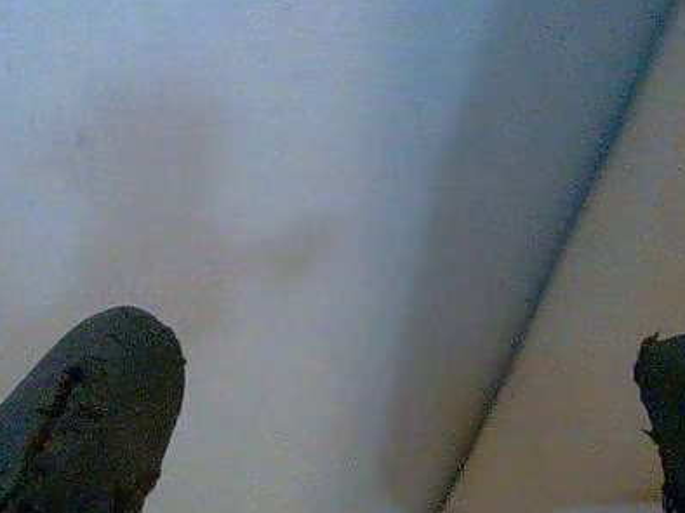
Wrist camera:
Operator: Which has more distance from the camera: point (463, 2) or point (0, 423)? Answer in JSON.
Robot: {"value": "point (463, 2)"}
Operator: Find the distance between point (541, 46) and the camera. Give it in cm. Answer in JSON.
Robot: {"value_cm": 28.9}
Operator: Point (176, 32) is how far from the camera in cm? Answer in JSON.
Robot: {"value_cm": 27.1}
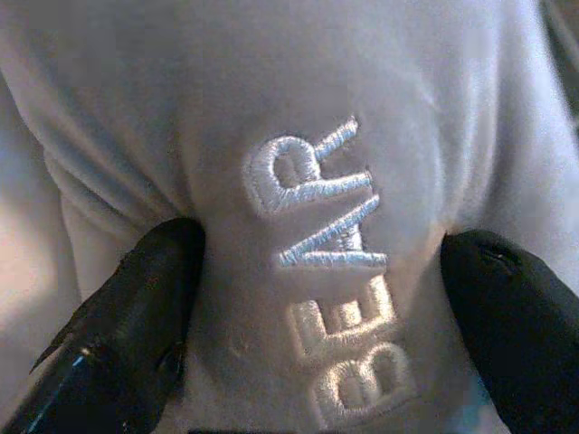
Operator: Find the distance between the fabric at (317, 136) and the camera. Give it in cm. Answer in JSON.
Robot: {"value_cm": 7.6}
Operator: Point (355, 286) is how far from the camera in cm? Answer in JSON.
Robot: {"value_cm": 7.9}
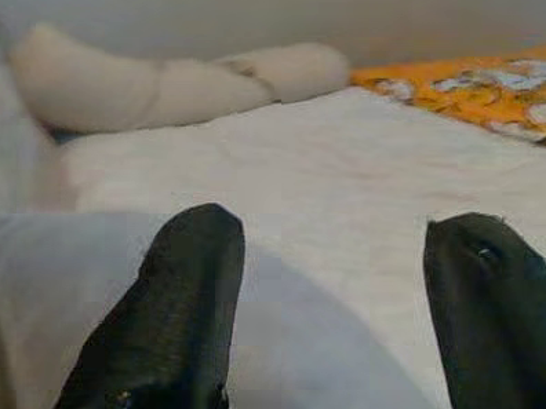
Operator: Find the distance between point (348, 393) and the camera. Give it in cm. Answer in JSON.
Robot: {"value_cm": 19.9}
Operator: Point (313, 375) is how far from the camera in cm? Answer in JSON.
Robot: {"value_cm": 20.2}
